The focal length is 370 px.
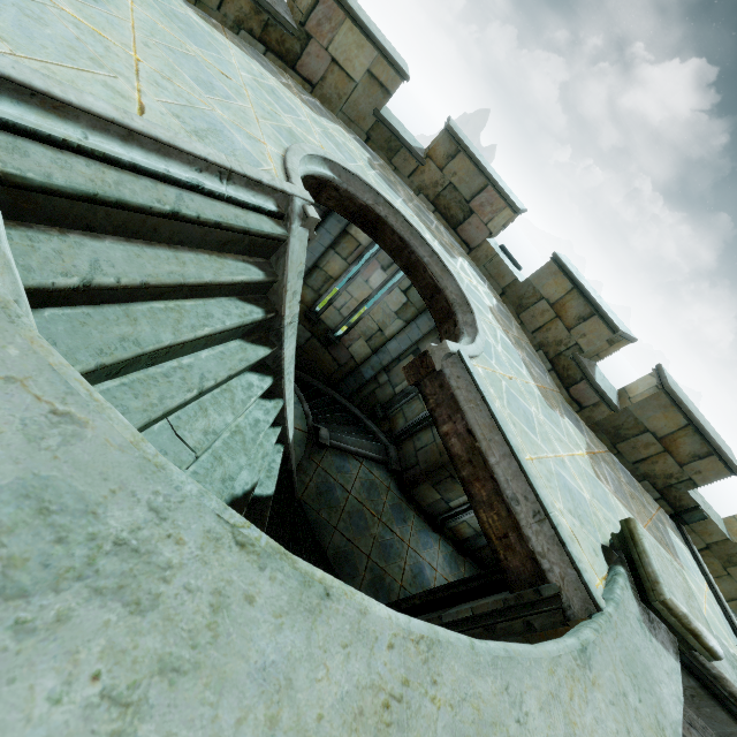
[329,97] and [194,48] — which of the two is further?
[329,97]

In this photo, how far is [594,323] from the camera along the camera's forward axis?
7043 millimetres

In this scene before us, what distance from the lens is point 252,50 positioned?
589cm

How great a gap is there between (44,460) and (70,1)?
3856mm

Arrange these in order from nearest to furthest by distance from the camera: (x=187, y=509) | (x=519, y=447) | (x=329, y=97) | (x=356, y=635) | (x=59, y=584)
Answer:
(x=59, y=584) < (x=187, y=509) < (x=356, y=635) < (x=519, y=447) < (x=329, y=97)

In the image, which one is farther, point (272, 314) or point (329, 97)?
point (329, 97)

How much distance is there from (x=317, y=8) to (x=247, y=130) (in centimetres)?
404

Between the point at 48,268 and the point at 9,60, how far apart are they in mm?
1052

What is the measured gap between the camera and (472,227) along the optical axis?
859cm

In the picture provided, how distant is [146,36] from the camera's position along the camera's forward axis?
345 centimetres

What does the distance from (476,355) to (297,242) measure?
251cm

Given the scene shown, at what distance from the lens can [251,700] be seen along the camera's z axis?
1.06m

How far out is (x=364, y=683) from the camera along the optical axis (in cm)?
130

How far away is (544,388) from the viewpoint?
6.35 metres

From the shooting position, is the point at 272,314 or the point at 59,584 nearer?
the point at 59,584

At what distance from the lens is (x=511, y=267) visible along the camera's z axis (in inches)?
335

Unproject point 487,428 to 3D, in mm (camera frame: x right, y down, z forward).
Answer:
(1225, 621, 3787)

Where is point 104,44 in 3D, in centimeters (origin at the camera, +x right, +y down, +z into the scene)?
(-204, -250, 284)

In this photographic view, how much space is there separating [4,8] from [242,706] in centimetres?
388

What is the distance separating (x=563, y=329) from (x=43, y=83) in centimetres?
793

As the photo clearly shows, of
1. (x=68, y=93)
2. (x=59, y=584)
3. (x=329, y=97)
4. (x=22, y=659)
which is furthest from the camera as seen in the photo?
(x=329, y=97)

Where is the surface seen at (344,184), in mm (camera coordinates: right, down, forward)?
(-361, -2806, 5629)

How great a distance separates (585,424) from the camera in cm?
702
